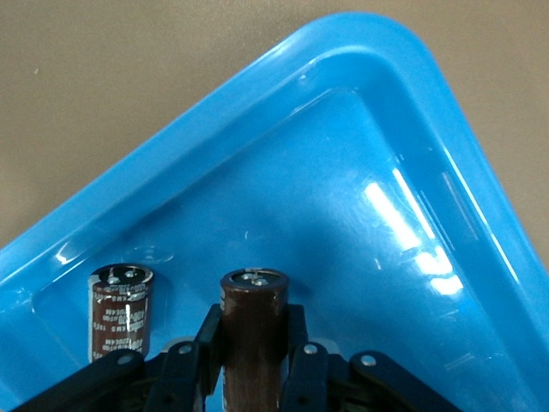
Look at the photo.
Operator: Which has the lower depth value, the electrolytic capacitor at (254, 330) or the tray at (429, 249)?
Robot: electrolytic capacitor
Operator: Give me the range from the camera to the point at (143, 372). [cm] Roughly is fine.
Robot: 11
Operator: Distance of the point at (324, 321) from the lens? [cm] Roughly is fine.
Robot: 18
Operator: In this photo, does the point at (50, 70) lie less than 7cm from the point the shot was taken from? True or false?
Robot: False.
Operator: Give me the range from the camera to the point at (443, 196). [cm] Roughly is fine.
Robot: 15
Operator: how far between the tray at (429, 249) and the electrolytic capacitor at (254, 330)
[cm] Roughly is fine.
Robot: 10
